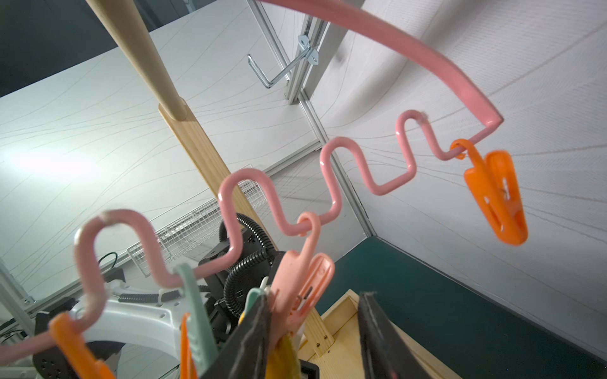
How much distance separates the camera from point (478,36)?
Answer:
Around 21.7 centimeters.
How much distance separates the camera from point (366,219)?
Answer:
Around 79.8 centimeters.
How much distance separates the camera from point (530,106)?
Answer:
Around 20.8 centimeters.
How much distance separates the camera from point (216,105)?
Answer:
Around 72.9 centimeters.
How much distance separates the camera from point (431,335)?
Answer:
Around 39.3 centimeters.
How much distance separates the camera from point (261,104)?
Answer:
Around 76.1 centimeters.
